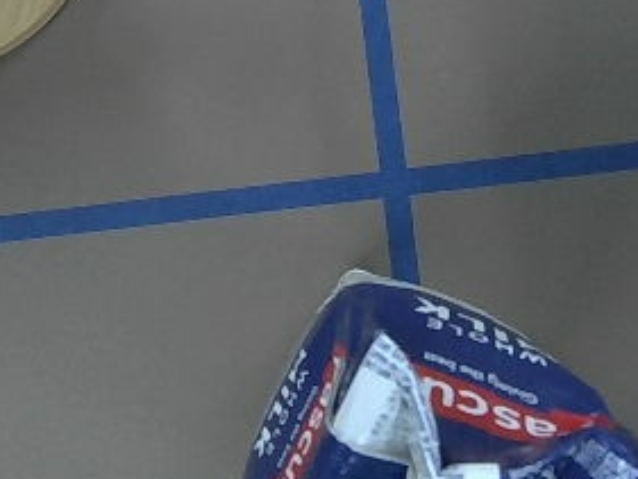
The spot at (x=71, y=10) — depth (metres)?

0.399 metres.

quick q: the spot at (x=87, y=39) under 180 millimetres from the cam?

No.

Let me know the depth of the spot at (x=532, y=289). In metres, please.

0.390 metres.

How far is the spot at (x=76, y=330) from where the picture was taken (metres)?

0.398 metres.

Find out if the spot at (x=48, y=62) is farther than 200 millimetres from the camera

Yes.

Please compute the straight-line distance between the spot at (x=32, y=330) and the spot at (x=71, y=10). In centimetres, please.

12.2 centimetres.

